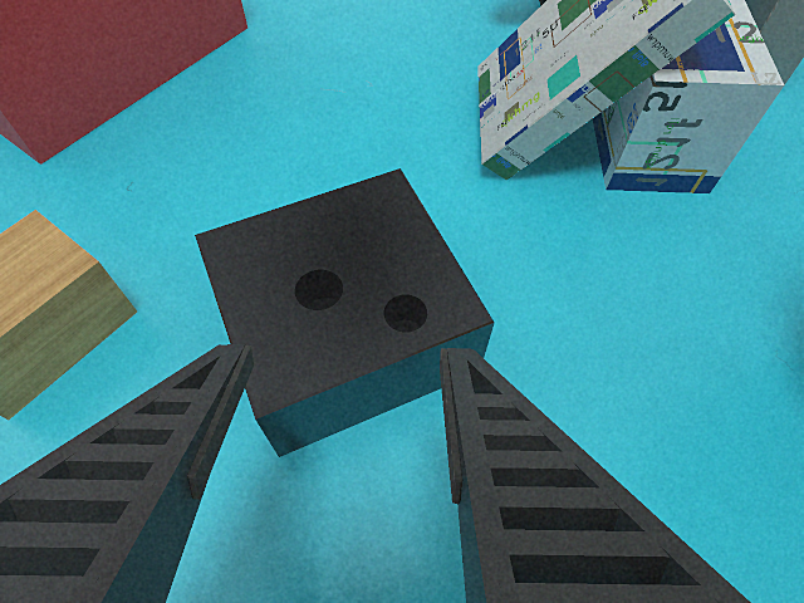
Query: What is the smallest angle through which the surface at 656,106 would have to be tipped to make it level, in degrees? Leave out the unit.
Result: 90
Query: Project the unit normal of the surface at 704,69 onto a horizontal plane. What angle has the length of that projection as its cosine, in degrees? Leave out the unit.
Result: 90
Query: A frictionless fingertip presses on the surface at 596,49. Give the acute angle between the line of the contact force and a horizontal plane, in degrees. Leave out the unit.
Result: 37
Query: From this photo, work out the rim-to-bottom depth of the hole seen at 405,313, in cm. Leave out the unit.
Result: 1.5
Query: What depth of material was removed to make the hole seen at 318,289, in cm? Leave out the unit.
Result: 1.6
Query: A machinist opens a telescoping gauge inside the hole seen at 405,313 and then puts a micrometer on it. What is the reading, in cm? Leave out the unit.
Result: 1.2
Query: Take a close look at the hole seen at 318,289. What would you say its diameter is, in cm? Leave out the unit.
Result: 1.4
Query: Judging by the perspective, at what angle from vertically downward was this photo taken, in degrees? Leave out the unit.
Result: 31
